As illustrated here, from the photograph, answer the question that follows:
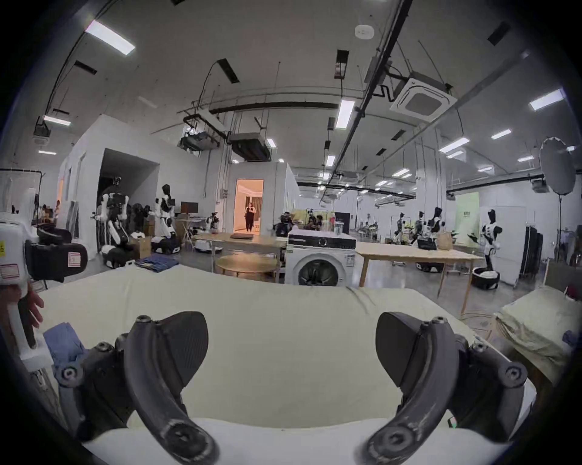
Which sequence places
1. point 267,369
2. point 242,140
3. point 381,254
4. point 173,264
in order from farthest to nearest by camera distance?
point 242,140 → point 381,254 → point 173,264 → point 267,369

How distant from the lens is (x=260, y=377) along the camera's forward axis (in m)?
0.33

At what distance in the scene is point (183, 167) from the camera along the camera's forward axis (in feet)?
15.39

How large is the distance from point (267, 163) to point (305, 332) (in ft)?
21.11

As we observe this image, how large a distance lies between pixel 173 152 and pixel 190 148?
1.09 metres

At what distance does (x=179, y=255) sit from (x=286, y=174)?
4.76 meters

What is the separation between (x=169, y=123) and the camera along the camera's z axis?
4.73 meters

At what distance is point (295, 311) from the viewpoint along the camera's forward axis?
27.49 inches

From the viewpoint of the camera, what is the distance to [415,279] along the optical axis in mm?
2694

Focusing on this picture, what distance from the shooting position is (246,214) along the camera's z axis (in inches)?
277.19

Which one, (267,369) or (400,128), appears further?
(400,128)

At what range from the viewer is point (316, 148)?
334.51 inches

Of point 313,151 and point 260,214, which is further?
point 313,151

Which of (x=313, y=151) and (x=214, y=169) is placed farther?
(x=313, y=151)

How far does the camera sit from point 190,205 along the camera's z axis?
193.45 inches

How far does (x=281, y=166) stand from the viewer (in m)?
6.19

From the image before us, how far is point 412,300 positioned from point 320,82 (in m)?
5.72

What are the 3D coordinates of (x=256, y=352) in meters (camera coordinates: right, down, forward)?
(-0.102, 0.353, 0.423)

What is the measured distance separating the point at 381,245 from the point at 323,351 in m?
1.70

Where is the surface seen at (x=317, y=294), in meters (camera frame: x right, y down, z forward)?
(0.142, 0.336, 0.890)

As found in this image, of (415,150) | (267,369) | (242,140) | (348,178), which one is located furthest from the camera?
(348,178)

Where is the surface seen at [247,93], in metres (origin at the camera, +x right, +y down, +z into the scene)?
(-1.440, -4.591, 4.375)

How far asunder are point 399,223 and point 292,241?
5.70m
